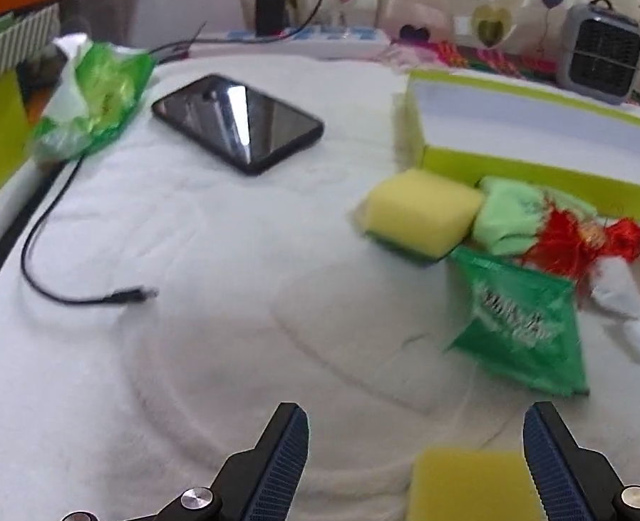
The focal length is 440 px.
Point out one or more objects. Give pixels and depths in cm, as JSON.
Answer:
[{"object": "phone", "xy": [236, 122], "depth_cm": 33.1}, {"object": "empty green box", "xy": [557, 133], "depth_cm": 35.8}, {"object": "green packet", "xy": [519, 329], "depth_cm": 18.9}, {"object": "white bed", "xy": [165, 383], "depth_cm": 18.5}]

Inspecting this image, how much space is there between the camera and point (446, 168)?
263 mm

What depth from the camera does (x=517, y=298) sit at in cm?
20.4

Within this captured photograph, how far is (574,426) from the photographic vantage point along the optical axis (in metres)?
0.161

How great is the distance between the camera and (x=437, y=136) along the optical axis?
33.2cm

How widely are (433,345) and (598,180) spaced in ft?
0.560

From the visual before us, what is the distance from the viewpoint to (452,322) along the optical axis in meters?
0.207

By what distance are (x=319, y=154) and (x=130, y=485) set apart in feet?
0.808

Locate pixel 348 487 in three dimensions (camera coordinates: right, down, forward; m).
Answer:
(0.008, 0.085, 0.151)

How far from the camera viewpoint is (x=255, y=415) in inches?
6.82

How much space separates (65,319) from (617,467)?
284 mm

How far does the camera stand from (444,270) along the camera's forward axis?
23.4 cm

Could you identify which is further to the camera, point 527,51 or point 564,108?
point 527,51

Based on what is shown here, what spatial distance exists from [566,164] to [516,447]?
25.7cm

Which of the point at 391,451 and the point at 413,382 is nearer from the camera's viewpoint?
the point at 391,451

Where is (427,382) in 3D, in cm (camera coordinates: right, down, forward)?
(4.6, 5.4, 18.2)

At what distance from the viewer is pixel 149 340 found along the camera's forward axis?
202 mm

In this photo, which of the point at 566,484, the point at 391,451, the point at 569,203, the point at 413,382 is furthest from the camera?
the point at 569,203
